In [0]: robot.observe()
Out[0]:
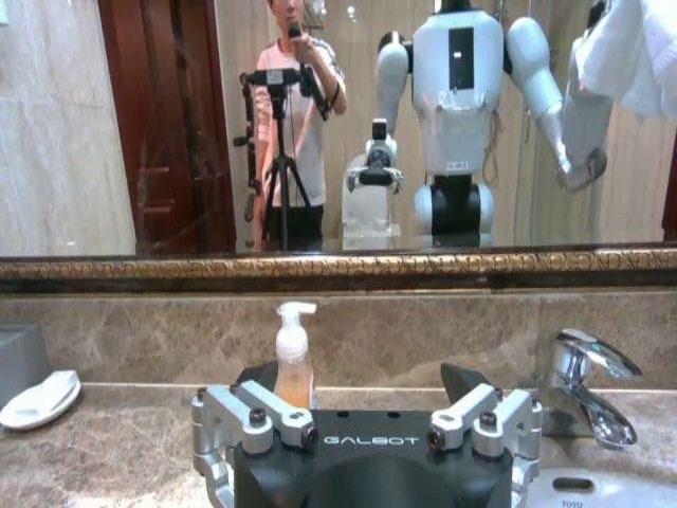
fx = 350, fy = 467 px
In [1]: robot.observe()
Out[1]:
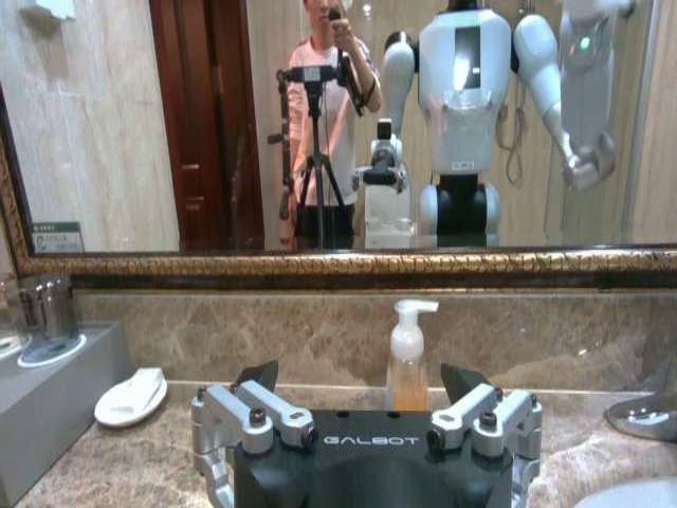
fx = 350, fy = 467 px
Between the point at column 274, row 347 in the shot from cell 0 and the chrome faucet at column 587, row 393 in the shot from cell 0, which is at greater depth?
point at column 274, row 347 in the shot from cell 0
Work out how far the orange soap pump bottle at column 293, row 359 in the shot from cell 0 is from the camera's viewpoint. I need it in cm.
47.0
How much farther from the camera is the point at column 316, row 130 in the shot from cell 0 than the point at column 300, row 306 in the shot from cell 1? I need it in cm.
121.4
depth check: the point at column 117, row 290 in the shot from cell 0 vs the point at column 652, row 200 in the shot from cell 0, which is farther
point at column 652, row 200 in the shot from cell 0
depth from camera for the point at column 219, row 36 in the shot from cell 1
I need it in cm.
180.6
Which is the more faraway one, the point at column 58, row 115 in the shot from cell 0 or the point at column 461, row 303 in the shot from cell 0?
point at column 58, row 115 in the shot from cell 0
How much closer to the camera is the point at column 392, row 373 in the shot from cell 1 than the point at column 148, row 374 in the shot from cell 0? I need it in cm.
16.8
